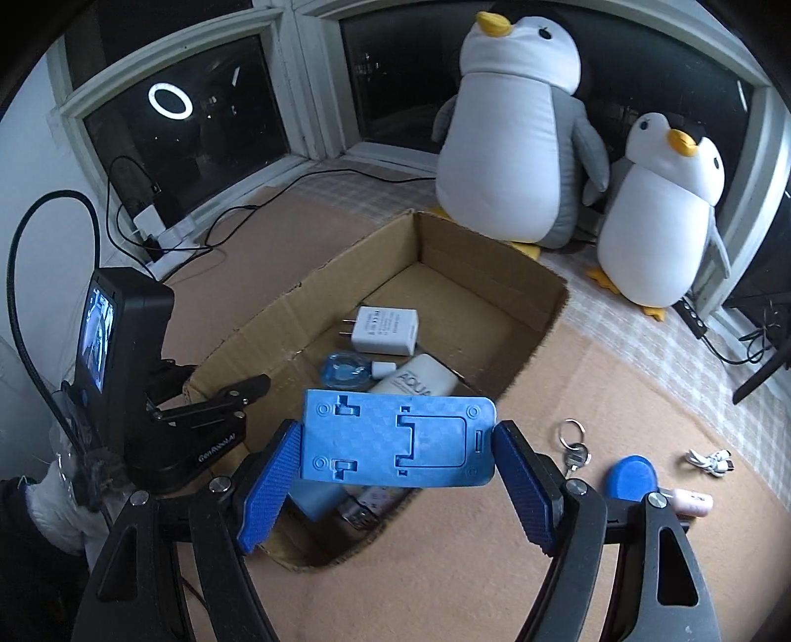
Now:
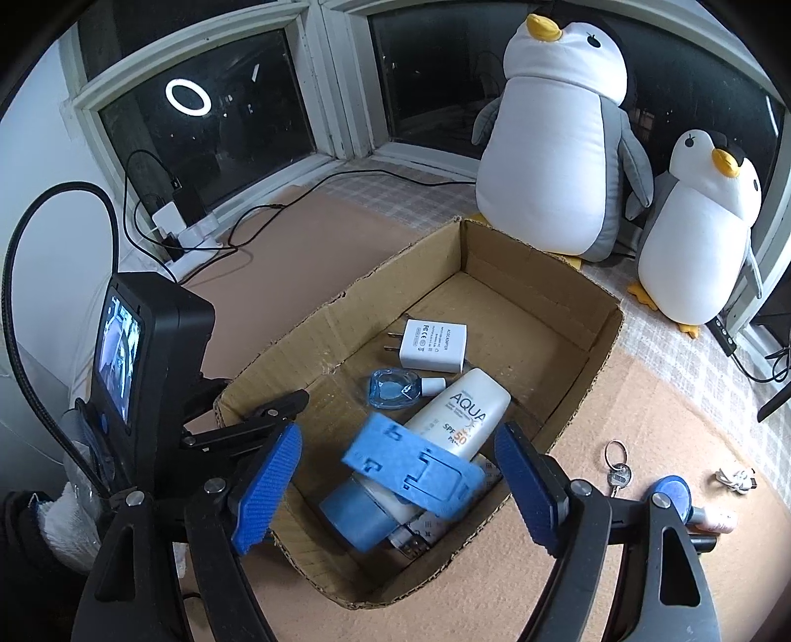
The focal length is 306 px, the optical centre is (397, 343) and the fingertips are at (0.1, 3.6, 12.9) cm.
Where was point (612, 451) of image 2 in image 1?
[567, 430]
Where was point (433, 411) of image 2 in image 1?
[380, 389]
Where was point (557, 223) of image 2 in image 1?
[513, 212]
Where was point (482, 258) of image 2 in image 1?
[436, 247]
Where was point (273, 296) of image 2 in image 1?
[244, 291]
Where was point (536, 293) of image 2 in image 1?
[488, 278]
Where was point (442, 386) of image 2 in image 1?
[392, 369]
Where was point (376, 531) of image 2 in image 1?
[327, 502]
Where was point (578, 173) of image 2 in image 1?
[531, 162]
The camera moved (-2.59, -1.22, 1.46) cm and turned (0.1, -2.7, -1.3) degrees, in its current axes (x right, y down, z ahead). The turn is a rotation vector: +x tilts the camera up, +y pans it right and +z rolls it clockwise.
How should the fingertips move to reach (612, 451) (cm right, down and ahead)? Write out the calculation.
Match in image 1: (567, 430)
Lens distortion: too large to triangulate
Estimated depth: about 18.2 cm
Right of the camera: about 16.5 cm
Down from the camera: about 8.4 cm
Offset = (right, down, depth) - fingertips = (16.5, 8.4, 18.2) - (0.1, 3.6, 12.9) = (16.4, 4.8, 5.3) cm
Would the fingertips close on that exact spot? no
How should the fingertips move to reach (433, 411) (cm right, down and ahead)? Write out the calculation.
Match in image 1: (380, 389)
Lens distortion: small
Corrected for the turn = (380, 389) rotated by (-0.1, 2.7, 1.3) degrees = (393, 389)
Parallax in x = 393 - 433 = -40 px
Pixels from centre = 393 - 397 = -4 px
Depth = (focal length * move right - pixels from centre * move ahead) / parallax = (306 * (-2.59) - (-4) * 1.46) / (-40) = (-792.54 - (-5.84)) / (-40) = -786.7 / (-40) = 19.7 cm
Right of the camera = (x - centre x) * depth / focal length = (433 - 397) * 19.7 / 306 = 2.3 cm
Down from the camera = (y - centre y) * depth / focal length = (411 - 343) * 19.7 / 306 = 4.4 cm
Offset = (right, down, depth) - fingertips = (2.3, 4.4, 19.7) - (0.1, 3.6, 12.9) = (2.2, 0.8, 6.8) cm
Would the fingertips close on that exact spot? no
